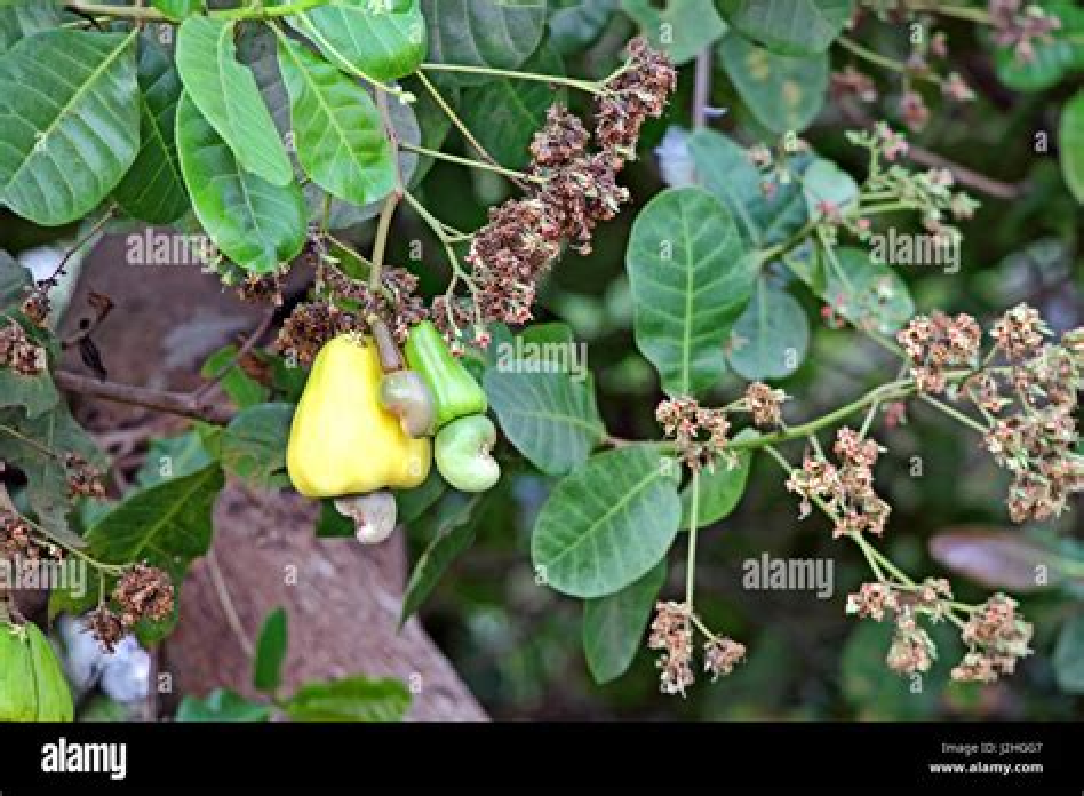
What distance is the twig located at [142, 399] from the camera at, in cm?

~140.5 cm.

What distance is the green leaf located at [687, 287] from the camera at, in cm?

~134.1 cm.

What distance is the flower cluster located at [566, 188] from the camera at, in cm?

~116.0 cm.

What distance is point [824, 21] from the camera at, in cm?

~138.3 cm.

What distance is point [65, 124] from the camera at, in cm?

~117.5 cm.

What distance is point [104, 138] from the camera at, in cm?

~118.4 cm.

